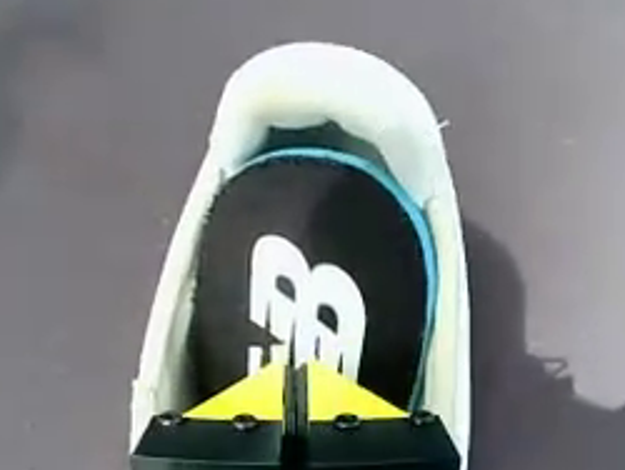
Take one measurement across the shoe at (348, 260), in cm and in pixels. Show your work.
Real size ~ 7.0 cm
Edge pixels: (171, 239), (467, 275)
Size in pixels = sqrt((467 - 171)**2 + (275 - 239)**2) = 298 px
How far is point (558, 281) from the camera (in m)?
0.195
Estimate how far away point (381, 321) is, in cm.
11.0
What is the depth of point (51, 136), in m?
0.225
